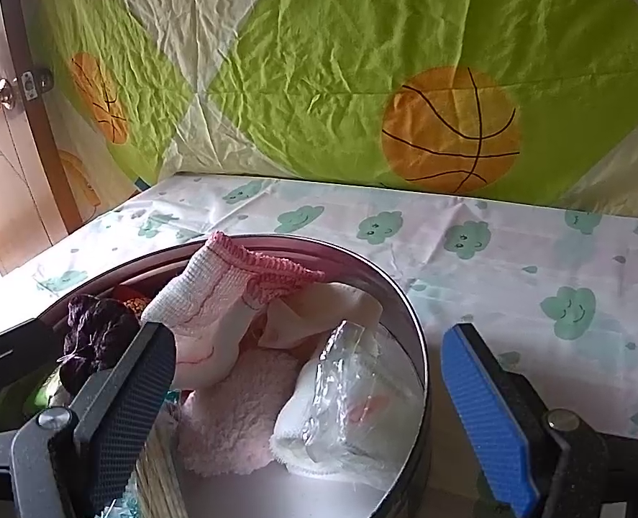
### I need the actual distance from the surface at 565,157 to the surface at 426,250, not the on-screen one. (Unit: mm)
Best guess: 170 mm.

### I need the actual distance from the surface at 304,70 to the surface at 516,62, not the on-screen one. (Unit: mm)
Best guess: 222 mm.

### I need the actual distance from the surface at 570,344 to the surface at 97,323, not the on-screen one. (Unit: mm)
Best guess: 295 mm.

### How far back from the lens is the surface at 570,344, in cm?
Roughly 26.7 cm.

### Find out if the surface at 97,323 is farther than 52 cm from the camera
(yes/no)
No.

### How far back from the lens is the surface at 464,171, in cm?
43.9 cm, roughly.

